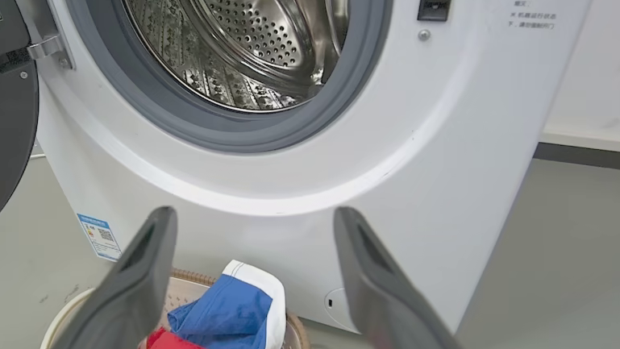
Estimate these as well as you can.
> Depth of the surface at (x=210, y=164) from the viewer (cm)?
roughly 49.5 cm
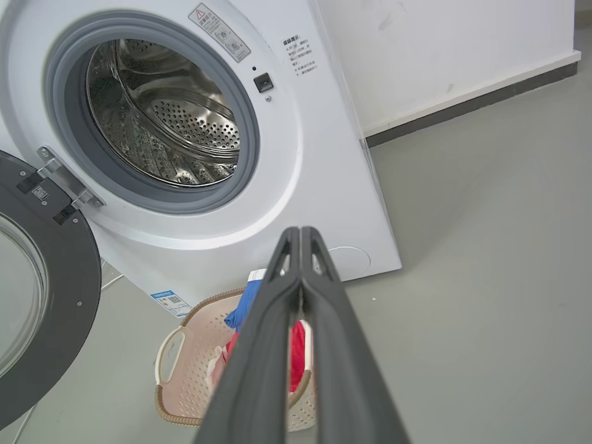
> Depth of the surface at (x=147, y=419) from the viewer (cm)?
roughly 68.9 cm
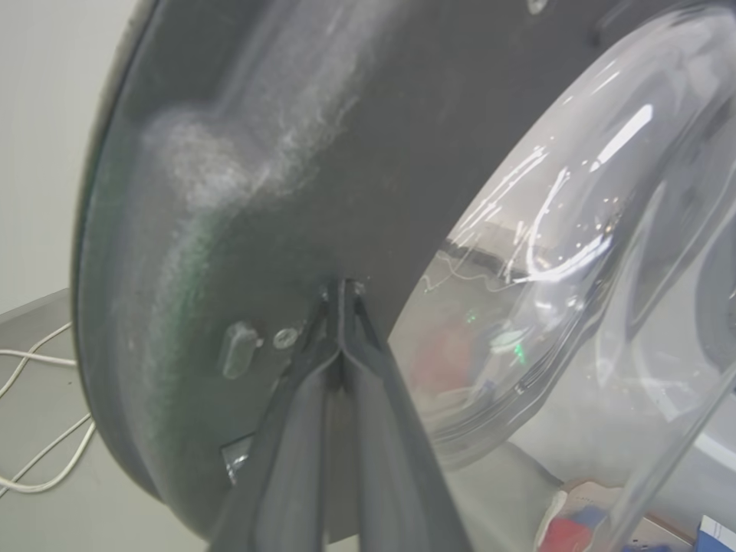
> Depth of the surface at (x=735, y=451) from the viewer (cm)?
roughly 44.9 cm
